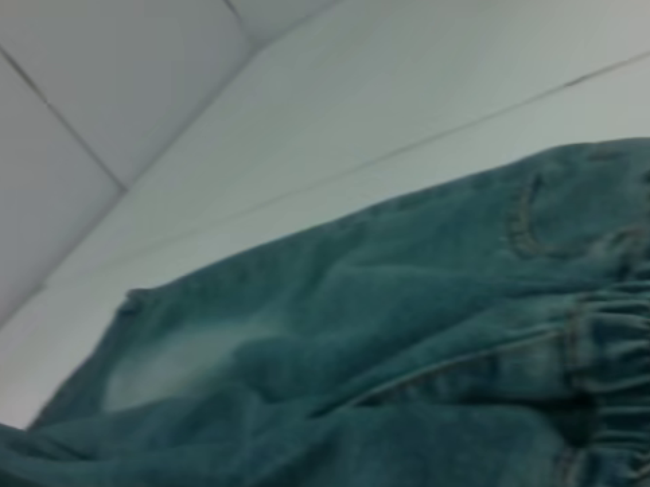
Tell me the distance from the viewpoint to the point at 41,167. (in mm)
1029 millimetres from the camera.
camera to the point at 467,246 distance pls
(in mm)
367 millimetres or so.
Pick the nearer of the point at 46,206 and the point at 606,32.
Looks like the point at 606,32.
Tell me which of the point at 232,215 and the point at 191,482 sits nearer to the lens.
Pretty sure it's the point at 191,482.
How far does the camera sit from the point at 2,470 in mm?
Looks like 510 millimetres.
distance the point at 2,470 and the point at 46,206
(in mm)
About 569 millimetres, straight-line.
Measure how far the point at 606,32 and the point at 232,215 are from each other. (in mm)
They're about 344 millimetres apart.
